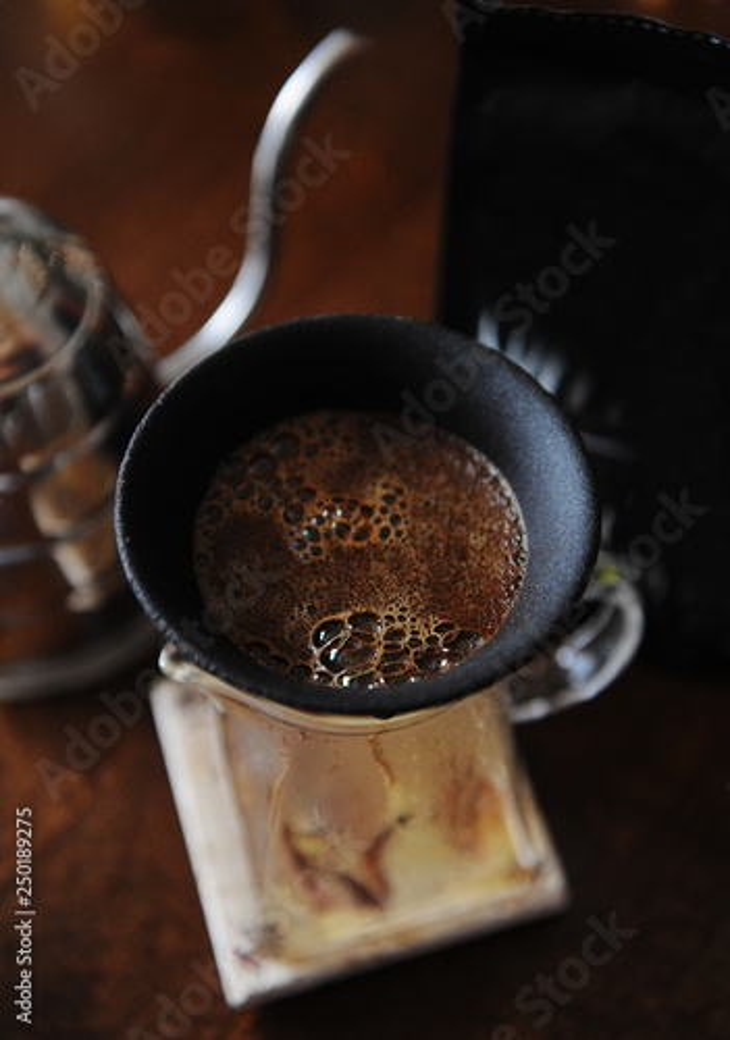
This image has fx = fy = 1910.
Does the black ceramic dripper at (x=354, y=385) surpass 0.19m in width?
No

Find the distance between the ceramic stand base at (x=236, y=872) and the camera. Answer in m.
0.549m

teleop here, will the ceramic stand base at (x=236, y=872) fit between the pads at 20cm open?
Yes

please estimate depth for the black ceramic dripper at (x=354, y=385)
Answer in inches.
18.8in

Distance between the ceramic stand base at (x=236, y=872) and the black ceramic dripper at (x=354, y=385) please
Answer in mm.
156mm

